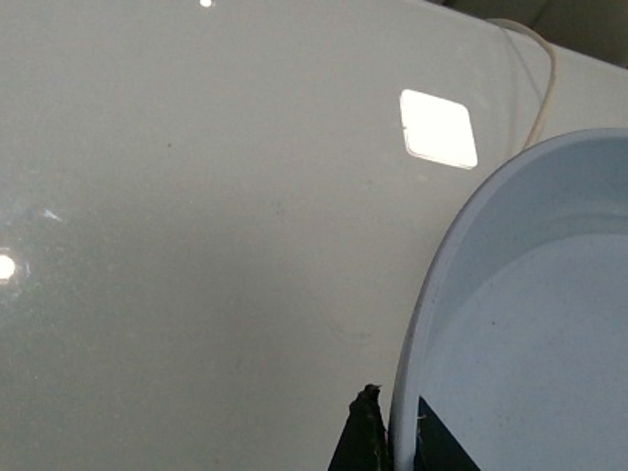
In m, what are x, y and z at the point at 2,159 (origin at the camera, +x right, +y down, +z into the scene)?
(-0.193, -0.047, 0.381)

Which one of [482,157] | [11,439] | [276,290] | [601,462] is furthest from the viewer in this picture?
[482,157]

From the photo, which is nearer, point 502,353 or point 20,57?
point 502,353

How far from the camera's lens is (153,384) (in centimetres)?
34.2

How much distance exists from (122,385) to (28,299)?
7.2 centimetres

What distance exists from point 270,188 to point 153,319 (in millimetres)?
138

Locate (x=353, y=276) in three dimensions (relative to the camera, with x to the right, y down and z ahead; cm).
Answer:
(2.8, 2.9, 43.8)

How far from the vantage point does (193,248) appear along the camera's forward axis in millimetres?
400

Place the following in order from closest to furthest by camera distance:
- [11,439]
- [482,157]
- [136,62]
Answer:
1. [11,439]
2. [136,62]
3. [482,157]

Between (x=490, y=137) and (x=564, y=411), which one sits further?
(x=490, y=137)

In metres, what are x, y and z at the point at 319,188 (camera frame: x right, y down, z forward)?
(0.004, -0.035, 0.470)

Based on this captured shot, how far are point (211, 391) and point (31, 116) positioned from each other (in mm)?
218

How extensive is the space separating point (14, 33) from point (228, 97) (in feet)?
0.515

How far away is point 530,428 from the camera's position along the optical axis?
0.125 meters

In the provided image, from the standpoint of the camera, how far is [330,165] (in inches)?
19.18

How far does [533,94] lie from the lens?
25.80 inches

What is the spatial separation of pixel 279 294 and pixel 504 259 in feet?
0.913

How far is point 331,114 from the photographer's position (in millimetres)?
520

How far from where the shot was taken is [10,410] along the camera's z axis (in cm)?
30.7

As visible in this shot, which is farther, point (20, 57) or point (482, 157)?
point (482, 157)

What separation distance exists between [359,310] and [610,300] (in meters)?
0.279

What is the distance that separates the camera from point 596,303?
0.490 feet

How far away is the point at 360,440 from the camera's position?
0.082 metres
